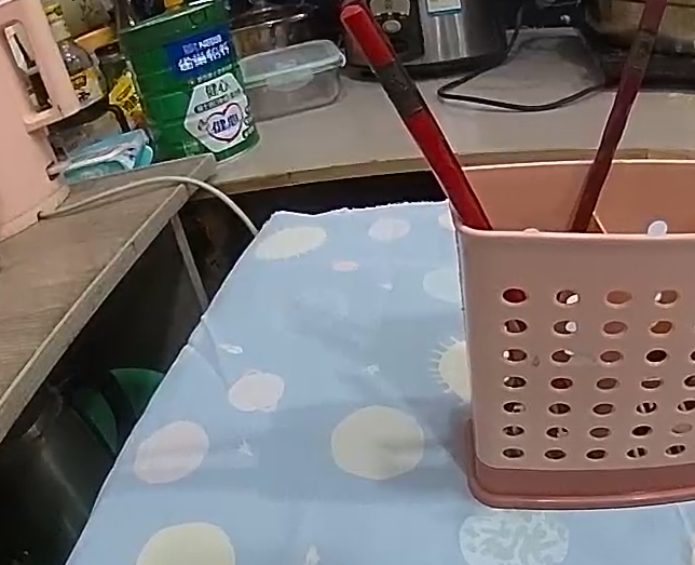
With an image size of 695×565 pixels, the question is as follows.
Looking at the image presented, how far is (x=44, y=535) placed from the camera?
1.850 ft

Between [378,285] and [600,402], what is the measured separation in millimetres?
237

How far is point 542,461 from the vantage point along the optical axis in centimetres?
27.8

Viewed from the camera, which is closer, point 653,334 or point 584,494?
point 653,334

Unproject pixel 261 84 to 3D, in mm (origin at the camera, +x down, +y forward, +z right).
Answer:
(-259, 832, -110)

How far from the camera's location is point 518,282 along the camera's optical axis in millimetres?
231

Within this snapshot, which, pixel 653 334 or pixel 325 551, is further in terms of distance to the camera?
pixel 325 551

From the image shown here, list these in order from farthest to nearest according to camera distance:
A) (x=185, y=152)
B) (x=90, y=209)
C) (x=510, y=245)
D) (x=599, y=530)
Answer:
(x=185, y=152) > (x=90, y=209) > (x=599, y=530) > (x=510, y=245)

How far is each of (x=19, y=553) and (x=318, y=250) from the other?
0.383 metres

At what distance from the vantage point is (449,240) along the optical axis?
0.517 meters

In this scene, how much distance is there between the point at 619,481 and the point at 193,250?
1.921ft

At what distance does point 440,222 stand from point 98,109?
571 mm

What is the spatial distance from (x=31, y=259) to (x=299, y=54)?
492mm

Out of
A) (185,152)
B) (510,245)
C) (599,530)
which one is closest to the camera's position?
(510,245)

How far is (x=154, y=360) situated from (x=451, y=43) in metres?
0.575

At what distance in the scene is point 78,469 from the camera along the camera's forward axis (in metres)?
0.609

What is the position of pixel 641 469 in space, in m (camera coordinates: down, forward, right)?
(0.080, 0.271, 0.134)

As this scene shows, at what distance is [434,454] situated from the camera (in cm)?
32.6

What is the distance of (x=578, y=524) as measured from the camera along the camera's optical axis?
0.275 m

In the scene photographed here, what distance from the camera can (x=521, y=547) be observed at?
0.270m

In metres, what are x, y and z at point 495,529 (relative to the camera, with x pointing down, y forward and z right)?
(0.111, 0.281, 0.068)

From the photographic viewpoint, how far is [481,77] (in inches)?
34.67

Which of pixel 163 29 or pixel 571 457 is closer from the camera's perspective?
pixel 571 457
